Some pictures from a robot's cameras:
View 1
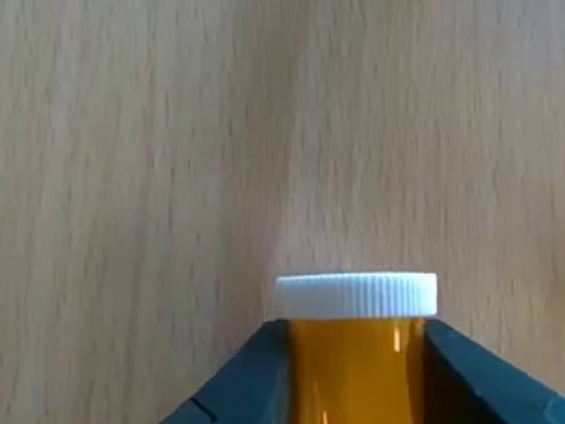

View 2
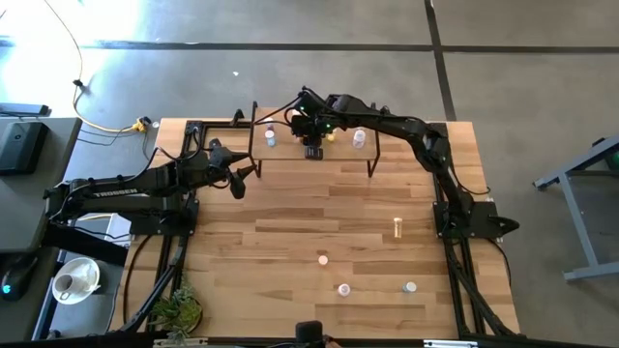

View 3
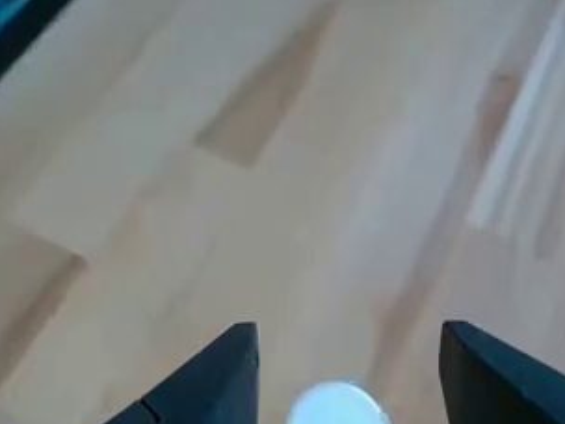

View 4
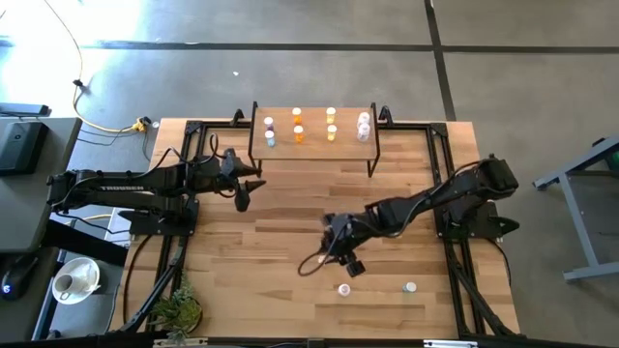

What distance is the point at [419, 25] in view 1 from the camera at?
Looks like 11.9 cm.
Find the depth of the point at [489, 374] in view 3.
I'd estimate 8.1 cm.
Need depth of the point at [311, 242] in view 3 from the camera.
Estimated at 25.2 cm.
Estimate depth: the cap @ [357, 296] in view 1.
Maybe 8.8 cm.
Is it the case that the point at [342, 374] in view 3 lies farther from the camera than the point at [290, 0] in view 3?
No
